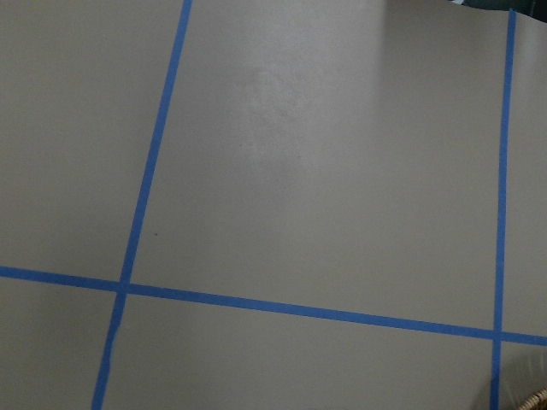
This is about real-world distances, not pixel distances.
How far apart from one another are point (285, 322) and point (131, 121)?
0.27 meters

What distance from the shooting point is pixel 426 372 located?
41.2 cm

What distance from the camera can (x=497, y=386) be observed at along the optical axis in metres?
0.42

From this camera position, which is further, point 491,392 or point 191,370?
point 491,392

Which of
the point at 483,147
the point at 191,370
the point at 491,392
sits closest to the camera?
the point at 191,370

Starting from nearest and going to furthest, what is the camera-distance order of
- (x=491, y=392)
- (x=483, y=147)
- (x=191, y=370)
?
(x=191, y=370) → (x=491, y=392) → (x=483, y=147)

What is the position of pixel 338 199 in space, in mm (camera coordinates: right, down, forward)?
(72, -5, 434)

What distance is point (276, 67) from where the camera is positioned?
17.84 inches

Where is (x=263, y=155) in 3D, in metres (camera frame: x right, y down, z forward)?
(-0.011, -0.053, 0.433)

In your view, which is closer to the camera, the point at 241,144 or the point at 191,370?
the point at 191,370

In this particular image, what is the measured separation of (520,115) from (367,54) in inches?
7.96

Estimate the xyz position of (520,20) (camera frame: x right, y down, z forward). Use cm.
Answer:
(31.7, -23.6, 50.5)

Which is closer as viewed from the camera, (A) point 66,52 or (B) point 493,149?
(A) point 66,52

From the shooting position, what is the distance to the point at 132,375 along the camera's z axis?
37.8 cm

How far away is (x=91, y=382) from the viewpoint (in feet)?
1.22

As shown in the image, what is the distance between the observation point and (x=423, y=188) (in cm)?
44.9

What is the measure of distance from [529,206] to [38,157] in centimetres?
54.7

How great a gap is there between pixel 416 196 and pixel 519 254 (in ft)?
0.45

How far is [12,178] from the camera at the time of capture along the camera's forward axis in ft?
1.30

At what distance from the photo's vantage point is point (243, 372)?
1.280 ft

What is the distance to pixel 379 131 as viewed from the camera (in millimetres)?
455

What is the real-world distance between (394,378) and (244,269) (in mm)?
191

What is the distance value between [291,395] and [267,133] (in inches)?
10.79
